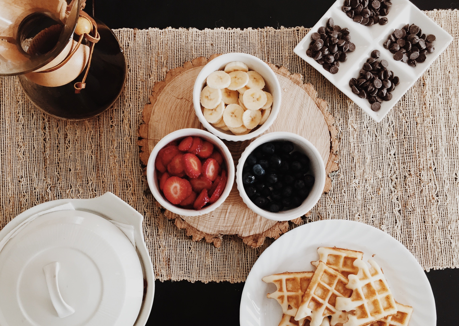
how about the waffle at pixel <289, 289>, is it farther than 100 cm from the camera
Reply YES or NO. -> NO
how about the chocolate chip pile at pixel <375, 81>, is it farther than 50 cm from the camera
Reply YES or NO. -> YES
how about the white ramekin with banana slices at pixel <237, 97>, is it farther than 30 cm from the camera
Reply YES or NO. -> YES
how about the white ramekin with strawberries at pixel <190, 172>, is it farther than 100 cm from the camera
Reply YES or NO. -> NO
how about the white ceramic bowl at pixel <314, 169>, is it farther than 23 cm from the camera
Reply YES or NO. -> YES
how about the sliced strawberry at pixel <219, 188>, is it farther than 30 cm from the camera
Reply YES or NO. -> YES
